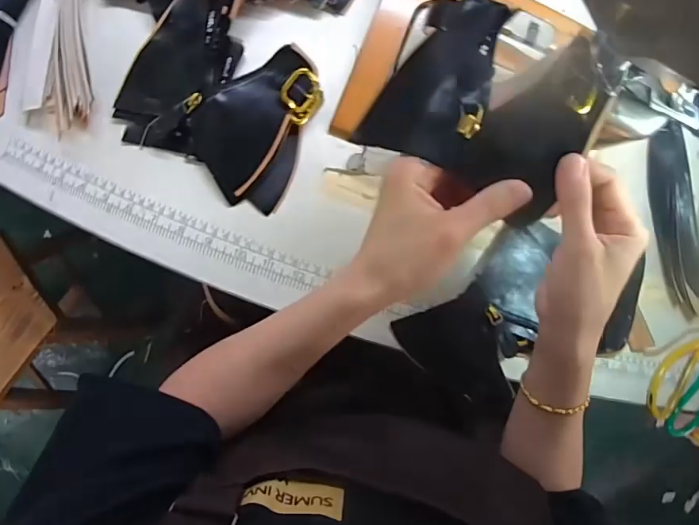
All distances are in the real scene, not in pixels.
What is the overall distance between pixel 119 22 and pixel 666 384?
0.663m

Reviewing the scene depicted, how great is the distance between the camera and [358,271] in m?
0.292

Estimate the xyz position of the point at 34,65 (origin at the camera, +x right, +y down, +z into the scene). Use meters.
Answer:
(-0.297, -0.161, 0.353)

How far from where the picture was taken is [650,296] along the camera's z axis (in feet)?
1.422

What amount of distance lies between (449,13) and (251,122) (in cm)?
17.7

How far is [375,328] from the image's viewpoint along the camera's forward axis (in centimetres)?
40.3

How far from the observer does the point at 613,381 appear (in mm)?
428

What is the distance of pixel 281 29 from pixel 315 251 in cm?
20.2

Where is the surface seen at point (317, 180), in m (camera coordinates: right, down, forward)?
(-0.027, -0.067, 0.399)

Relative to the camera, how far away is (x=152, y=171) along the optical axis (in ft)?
1.266

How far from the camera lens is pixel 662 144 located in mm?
410

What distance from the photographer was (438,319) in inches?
15.82

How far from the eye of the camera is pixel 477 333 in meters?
0.402

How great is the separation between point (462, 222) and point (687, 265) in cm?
33.0

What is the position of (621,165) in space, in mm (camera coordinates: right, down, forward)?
(270, -89, 425)

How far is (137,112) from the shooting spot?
37.6cm

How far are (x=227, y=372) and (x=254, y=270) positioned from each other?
10.3 cm
